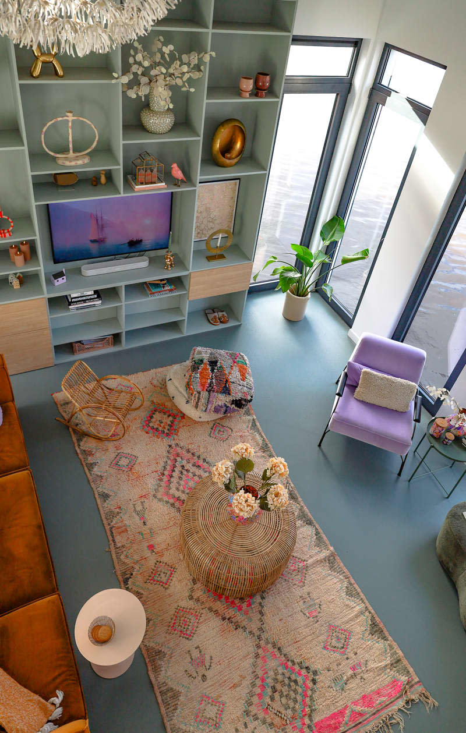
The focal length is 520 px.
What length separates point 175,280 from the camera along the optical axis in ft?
16.6

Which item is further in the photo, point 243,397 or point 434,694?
point 243,397

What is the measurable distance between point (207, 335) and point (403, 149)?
253 cm

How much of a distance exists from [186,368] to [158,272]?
36.8 inches

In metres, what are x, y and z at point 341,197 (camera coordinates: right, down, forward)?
(1.15, -1.80, 5.57)

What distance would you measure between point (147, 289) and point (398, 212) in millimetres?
2413

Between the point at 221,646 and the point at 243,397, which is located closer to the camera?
the point at 221,646

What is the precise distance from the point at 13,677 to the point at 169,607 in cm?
106

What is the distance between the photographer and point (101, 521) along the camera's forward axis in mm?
3674

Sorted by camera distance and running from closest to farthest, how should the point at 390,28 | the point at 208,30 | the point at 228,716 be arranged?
the point at 228,716, the point at 208,30, the point at 390,28

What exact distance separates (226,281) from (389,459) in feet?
7.38

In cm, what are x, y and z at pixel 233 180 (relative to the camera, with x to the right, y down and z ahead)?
(0, -172, 484)

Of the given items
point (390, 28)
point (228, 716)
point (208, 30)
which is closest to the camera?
point (228, 716)

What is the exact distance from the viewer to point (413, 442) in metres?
4.69

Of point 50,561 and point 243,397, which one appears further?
point 243,397

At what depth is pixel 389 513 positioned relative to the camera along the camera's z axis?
4.07 metres

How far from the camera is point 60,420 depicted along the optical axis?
4223 mm

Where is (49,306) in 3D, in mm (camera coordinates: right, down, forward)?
(-1606, -524, 4555)

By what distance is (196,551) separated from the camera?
128 inches

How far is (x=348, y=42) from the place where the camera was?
4.70m

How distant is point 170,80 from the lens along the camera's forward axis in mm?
3773

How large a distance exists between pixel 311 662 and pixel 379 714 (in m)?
0.45

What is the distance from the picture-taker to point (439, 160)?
167 inches
